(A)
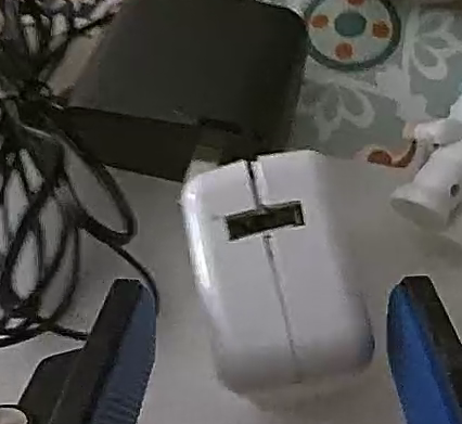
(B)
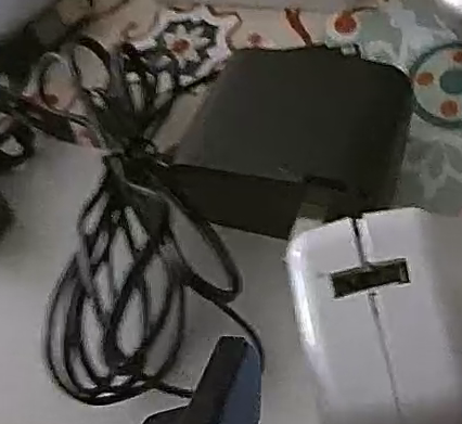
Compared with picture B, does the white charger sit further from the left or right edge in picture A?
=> Right
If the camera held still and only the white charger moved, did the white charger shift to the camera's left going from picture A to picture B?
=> No
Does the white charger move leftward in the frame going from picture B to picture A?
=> Yes
